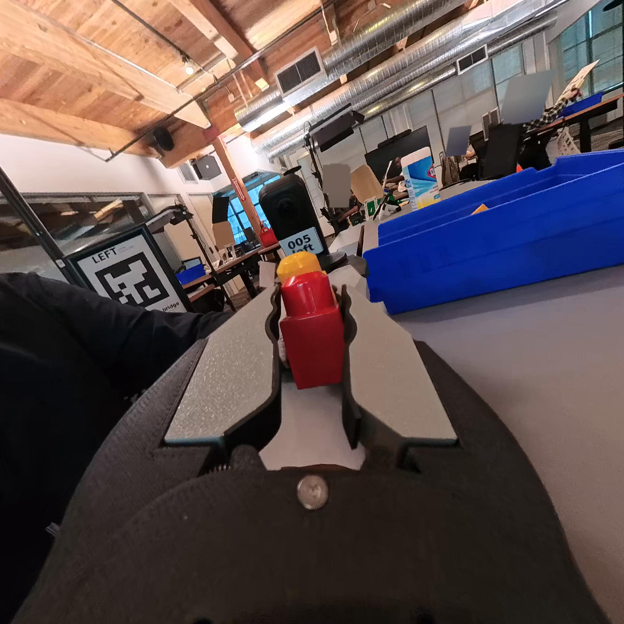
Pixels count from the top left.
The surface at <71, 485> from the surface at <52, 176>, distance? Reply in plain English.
Straight-line distance, the surface at <71, 485> to the surface at <52, 176>: 459 centimeters.
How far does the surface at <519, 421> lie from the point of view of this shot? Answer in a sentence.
The surface at <519, 421> sits 17 centimeters from the camera.
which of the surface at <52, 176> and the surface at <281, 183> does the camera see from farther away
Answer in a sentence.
Between the surface at <52, 176> and the surface at <281, 183>, the one lying at greater depth is the surface at <52, 176>.
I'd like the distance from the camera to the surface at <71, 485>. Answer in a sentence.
The z-distance from the camera to the surface at <71, 485> is 28 centimeters.
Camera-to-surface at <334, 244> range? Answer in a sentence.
The surface at <334, 244> is at a depth of 132 centimeters.
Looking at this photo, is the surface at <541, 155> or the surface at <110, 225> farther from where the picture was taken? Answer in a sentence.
Of the surface at <541, 155> and the surface at <110, 225>, the more remote from the camera is the surface at <110, 225>.
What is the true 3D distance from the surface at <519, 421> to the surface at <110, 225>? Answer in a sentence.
The direct distance between the surface at <519, 421> and the surface at <110, 225> works out to 534 centimeters.
